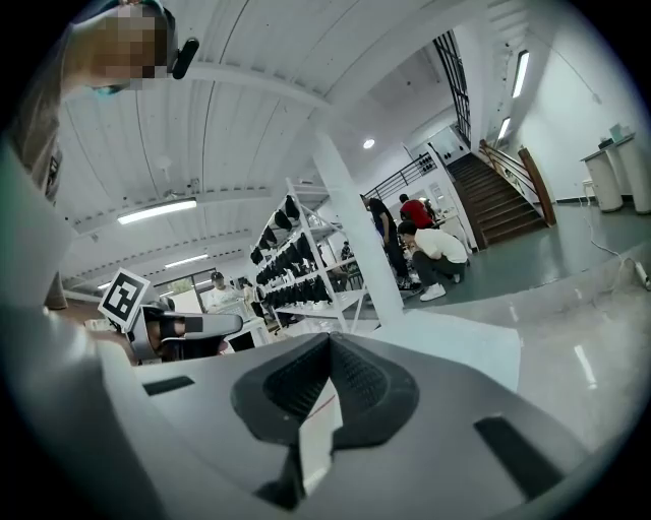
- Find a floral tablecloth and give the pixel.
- not in frame
- Locate a person with one point.
- [432, 253]
